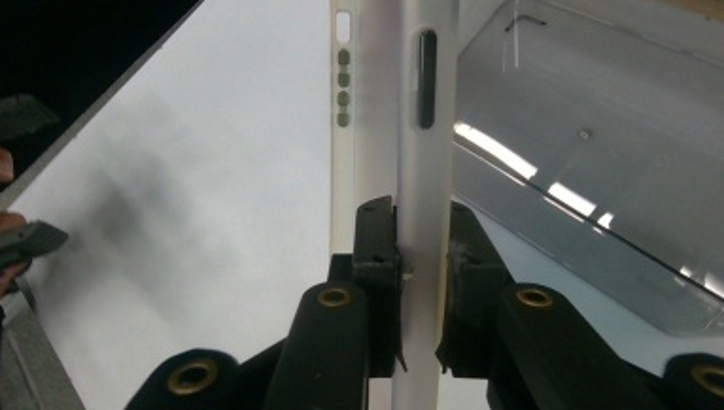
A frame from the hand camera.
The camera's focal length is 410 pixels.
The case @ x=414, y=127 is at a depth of 7.2 centimetres.
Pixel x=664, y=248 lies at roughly 23.3 centimetres from the camera.
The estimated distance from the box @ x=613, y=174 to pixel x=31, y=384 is 153.9 centimetres.
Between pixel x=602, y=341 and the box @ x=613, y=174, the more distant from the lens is the box @ x=613, y=174.
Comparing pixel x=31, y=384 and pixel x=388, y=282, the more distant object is pixel x=31, y=384.
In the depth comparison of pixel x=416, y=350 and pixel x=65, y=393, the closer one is pixel x=416, y=350.
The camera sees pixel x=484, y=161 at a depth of 28.3 centimetres.
